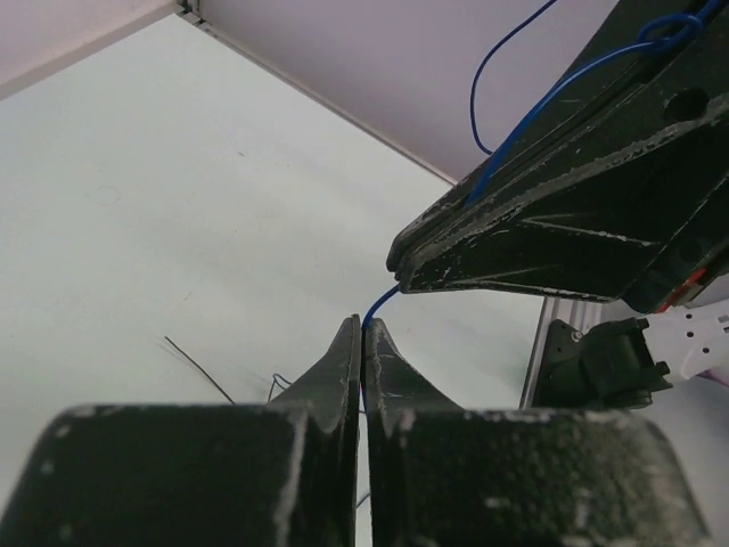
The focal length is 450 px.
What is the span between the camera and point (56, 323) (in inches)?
16.07

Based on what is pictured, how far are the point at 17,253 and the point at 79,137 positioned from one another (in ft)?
0.54

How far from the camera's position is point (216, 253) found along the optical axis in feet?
1.65

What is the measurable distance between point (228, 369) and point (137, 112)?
360mm

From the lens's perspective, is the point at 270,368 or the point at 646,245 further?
the point at 270,368

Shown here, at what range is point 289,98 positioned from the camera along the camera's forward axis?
675mm

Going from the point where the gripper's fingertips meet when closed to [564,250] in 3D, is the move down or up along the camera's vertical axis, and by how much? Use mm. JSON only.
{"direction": "up", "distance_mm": 26}

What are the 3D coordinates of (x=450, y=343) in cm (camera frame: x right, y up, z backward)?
(10.2, -8.2, -55.2)

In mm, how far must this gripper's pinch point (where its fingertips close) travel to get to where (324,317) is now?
363

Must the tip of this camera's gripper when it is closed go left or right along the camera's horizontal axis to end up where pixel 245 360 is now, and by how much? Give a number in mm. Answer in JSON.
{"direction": "left", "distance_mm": 123}

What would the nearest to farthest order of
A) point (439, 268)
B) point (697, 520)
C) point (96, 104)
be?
point (697, 520) < point (439, 268) < point (96, 104)

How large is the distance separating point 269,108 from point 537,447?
0.69 metres

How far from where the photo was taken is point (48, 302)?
1.359 feet

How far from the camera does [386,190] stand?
25.49 inches

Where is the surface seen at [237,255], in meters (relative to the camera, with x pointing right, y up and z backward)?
(-0.150, 0.024, -0.509)

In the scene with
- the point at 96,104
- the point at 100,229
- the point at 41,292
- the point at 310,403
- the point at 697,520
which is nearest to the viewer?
the point at 697,520

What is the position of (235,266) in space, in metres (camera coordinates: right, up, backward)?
(-0.150, 0.012, -0.502)

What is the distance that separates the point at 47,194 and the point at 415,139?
53.0cm

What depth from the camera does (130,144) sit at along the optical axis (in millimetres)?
534

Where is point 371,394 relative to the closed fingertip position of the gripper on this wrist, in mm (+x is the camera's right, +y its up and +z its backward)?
(3, -5, 64)

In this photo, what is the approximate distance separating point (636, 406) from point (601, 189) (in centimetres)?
42.7

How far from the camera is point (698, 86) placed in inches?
4.23

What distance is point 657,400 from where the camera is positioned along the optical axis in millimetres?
616

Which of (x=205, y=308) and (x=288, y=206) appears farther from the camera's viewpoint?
(x=288, y=206)

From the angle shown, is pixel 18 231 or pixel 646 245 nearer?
pixel 646 245

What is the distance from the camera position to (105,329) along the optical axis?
16.53 inches

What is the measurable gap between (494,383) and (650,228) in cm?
44.1
